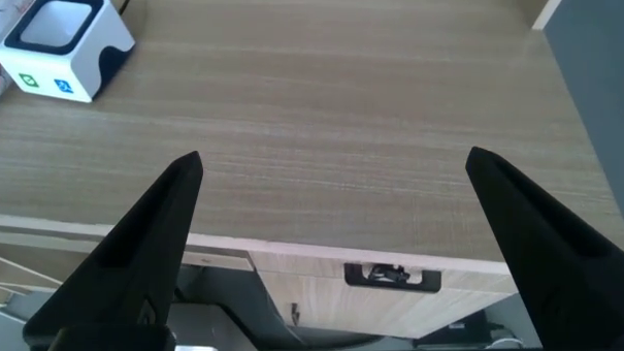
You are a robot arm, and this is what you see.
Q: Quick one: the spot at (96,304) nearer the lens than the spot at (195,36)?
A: yep
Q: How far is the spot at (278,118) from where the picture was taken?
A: approx. 354 millimeters
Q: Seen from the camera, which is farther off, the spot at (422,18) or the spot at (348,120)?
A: the spot at (422,18)
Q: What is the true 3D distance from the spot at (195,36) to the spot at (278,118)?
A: approx. 175 millimeters
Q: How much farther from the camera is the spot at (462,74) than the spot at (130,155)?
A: approx. 80 millimeters
